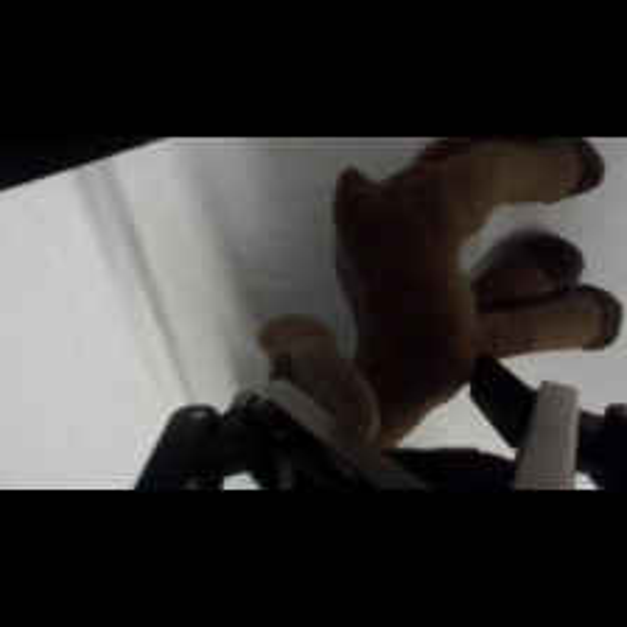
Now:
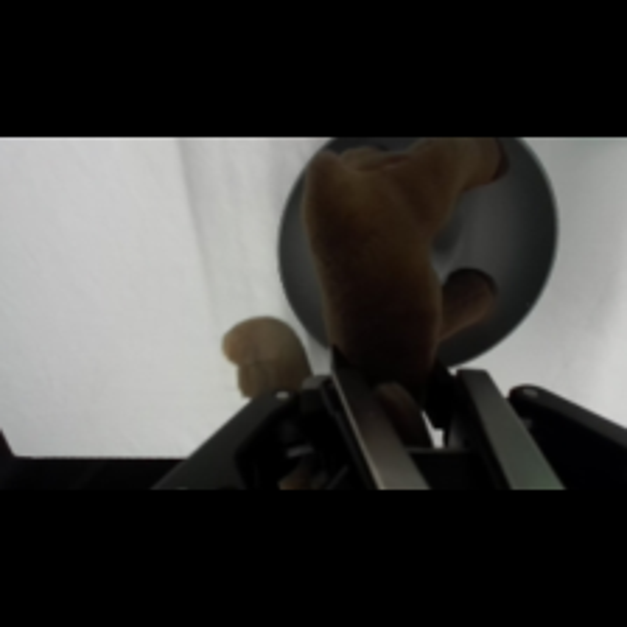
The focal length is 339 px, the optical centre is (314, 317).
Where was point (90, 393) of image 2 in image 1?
out of view
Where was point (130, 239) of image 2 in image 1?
out of view
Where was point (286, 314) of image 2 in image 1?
out of view
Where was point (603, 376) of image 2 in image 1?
out of view
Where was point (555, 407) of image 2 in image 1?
on the gripper
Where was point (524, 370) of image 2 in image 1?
out of view
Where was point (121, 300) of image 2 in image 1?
out of view
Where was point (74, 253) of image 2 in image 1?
out of view
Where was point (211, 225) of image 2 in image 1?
out of view
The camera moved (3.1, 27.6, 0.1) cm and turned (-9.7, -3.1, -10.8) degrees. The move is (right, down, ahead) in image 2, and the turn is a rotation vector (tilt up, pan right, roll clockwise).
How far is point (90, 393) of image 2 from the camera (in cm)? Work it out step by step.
Same point in image 1: out of view, so can't triangulate
Depth by eye ≈ 36.8 cm
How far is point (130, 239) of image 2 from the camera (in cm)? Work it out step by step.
Same point in image 1: out of view, so can't triangulate
Depth by eye ≈ 29.9 cm
